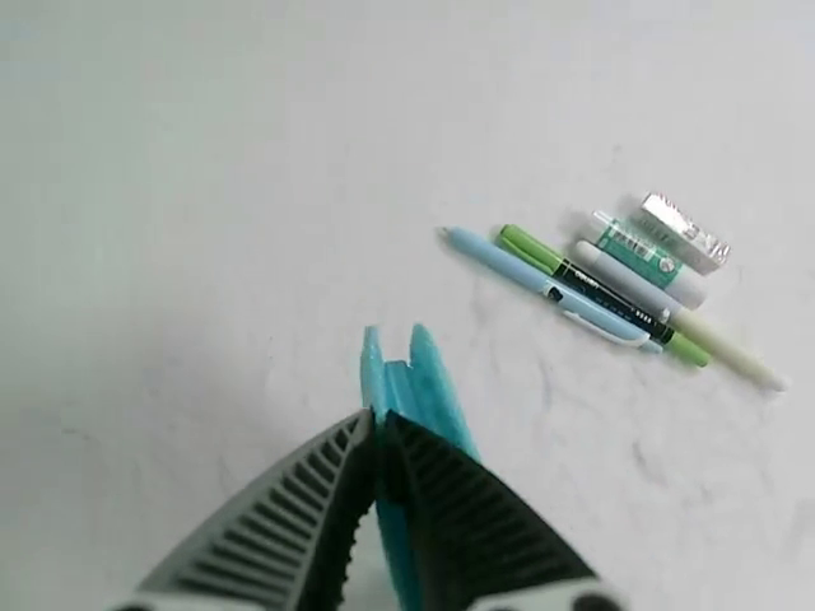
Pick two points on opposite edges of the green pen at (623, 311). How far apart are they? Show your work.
Physical size ≈ 14.3 cm
Edge pixels: (501, 231), (704, 364)
Size in pixels = √((704 − 501)² + (364 − 231)²) = 243 px
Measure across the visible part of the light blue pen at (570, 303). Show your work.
Physical size ≈ 14.7 cm
Edge pixels: (442, 229), (655, 352)
Size in pixels = √((655 − 442)² + (352 − 229)²) = 246 px
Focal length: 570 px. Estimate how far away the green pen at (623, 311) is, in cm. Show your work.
Distance from the camera = focal length × physical size / size in pixels = 570 × 14.3 / 243 = 33.5 cm
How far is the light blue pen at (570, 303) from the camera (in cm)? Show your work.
Distance from the camera = focal length × physical size / size in pixels = 570 × 14.7 / 246 = 34.1 cm
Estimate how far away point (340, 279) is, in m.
0.34
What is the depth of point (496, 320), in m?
0.34
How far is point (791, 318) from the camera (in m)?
0.35
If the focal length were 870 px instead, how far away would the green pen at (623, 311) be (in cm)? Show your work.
Distance from the camera = focal length × physical size / size in pixels = 870 × 14.3 / 243 = 51.2 cm
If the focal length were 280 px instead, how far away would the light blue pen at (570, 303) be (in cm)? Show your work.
Distance from the camera = focal length × physical size / size in pixels = 280 × 14.7 / 246 = 16.7 cm
